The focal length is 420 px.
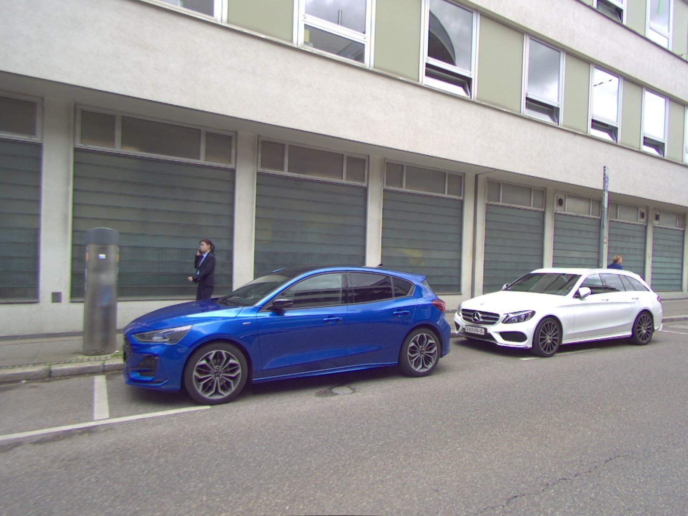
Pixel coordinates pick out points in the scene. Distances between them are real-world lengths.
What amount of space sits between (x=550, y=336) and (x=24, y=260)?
9081 millimetres

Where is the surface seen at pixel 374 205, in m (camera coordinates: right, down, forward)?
(0.78, -1.29, 10.78)

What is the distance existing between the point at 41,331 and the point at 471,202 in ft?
35.5

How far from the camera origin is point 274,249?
9.48 metres

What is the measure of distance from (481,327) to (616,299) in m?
2.99

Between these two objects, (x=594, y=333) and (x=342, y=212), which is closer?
(x=594, y=333)

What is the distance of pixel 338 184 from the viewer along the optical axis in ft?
34.0

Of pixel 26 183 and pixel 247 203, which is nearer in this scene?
pixel 26 183

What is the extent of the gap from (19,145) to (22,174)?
472 millimetres

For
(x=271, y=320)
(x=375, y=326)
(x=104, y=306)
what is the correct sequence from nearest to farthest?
(x=271, y=320) → (x=375, y=326) → (x=104, y=306)

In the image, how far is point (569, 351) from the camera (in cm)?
735

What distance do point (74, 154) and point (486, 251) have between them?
434 inches

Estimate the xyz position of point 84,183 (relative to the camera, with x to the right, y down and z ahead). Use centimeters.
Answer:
(-468, -129, 757)

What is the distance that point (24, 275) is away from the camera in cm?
716

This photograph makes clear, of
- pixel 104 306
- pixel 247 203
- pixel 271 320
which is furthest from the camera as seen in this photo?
pixel 247 203

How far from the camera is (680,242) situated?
774 inches

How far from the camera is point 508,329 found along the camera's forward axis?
23.3 ft

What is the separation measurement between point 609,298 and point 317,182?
6456mm

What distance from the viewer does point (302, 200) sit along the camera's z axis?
979 cm

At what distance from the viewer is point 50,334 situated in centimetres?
713

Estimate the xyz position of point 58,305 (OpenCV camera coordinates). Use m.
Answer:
(-5.00, 0.79, 7.34)

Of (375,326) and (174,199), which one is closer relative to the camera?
(375,326)

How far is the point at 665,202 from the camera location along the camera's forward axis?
1779 centimetres
